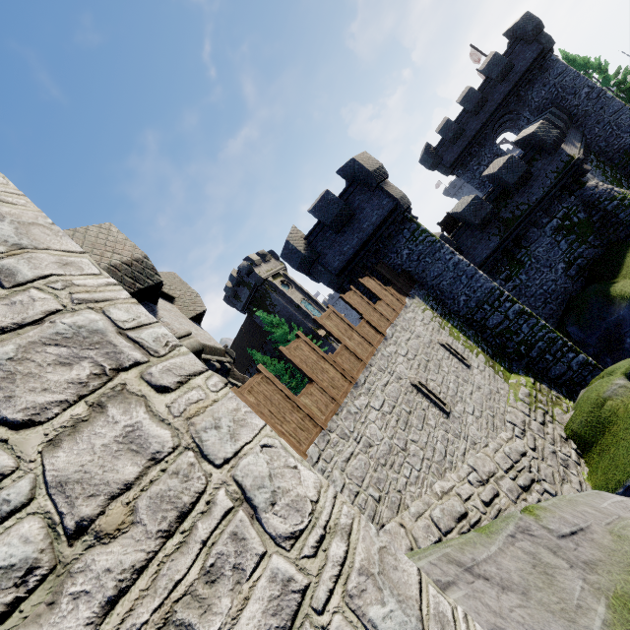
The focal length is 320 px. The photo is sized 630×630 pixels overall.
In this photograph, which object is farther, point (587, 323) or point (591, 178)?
point (591, 178)

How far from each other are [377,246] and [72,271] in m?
15.3

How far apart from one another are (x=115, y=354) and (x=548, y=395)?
16.8m

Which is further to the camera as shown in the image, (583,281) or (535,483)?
(583,281)

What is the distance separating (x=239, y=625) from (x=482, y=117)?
1351 inches

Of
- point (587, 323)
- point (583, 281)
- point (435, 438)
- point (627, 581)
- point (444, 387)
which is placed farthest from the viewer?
point (583, 281)

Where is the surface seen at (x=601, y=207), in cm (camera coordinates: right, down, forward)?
(1721, -646, 1889)

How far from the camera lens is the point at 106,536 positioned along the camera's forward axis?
4.87 ft

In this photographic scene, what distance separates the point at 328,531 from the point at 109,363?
1.76m

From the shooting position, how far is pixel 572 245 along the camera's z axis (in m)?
19.6

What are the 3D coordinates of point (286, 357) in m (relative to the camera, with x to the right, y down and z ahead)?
(-0.75, 1.14, 8.39)

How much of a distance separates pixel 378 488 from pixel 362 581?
5867 millimetres

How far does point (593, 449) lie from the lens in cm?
1121

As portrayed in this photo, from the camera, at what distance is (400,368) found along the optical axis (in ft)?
34.6

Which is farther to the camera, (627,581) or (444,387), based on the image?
(444,387)

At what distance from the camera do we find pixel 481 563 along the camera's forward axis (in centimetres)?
425

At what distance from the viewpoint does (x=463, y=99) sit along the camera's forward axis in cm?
2642

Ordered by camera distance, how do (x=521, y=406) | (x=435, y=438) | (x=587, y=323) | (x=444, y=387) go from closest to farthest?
(x=435, y=438), (x=444, y=387), (x=521, y=406), (x=587, y=323)

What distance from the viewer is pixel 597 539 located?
4816 millimetres

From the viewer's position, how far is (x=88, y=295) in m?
2.29

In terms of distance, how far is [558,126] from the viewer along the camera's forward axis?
20.5 m

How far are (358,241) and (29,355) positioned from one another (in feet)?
50.3

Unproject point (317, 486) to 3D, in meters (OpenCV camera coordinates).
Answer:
(0.02, 1.24, 2.27)
